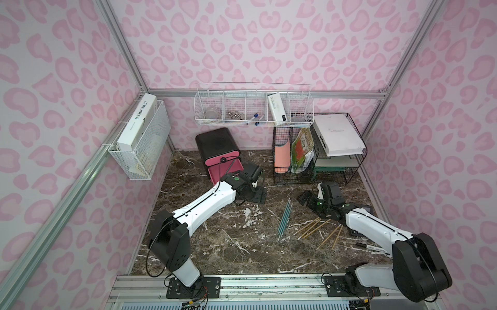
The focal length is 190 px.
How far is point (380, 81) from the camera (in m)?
0.943
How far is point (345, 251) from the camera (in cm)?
83.9
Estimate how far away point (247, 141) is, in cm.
123.8
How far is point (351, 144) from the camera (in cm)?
89.9
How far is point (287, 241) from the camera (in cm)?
86.5
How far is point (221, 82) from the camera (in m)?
0.946
